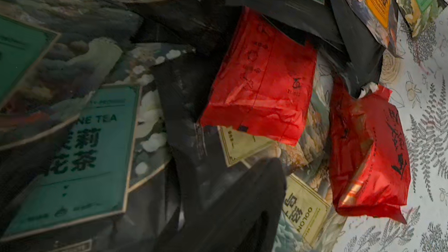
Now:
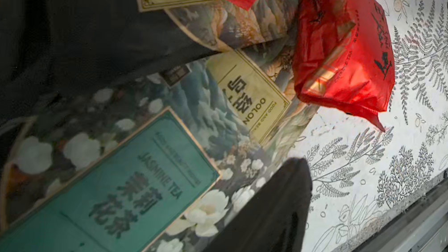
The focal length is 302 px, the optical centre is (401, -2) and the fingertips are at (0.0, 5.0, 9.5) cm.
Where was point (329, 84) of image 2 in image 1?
[358, 195]
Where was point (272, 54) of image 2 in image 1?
[314, 169]
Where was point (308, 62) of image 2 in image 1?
[341, 175]
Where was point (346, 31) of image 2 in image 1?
[367, 148]
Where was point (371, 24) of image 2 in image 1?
[387, 132]
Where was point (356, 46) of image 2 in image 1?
[375, 159]
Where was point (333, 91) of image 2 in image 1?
[362, 198]
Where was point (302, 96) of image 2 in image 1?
[338, 209]
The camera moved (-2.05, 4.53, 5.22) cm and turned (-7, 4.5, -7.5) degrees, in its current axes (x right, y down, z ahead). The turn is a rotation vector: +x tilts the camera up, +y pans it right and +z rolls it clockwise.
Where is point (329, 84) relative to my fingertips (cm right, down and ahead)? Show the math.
Same point in image 1: (358, 195)
Lens distortion: small, but non-square pixels can throw off triangulation
Depth by eye ≈ 14.0 cm
Right of the camera ≈ -3.3 cm
Down from the camera ≈ 3.7 cm
Offset = (right, down, depth) - fingertips = (-3.3, 3.7, 14.0) - (0.0, 5.0, 9.5) = (-3.3, -1.3, 4.5) cm
Would the fingertips close on that exact spot? no
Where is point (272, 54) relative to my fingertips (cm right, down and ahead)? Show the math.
Same point in image 1: (314, 169)
Lens distortion: small, but non-square pixels can throw off triangulation
Depth by eye ≈ 15.1 cm
Right of the camera ≈ -6.5 cm
Down from the camera ≈ 2.6 cm
Offset = (right, down, depth) - fingertips = (-6.5, 2.6, 15.1) - (0.0, 5.0, 9.5) = (-6.5, -2.4, 5.6) cm
Would the fingertips close on that exact spot? no
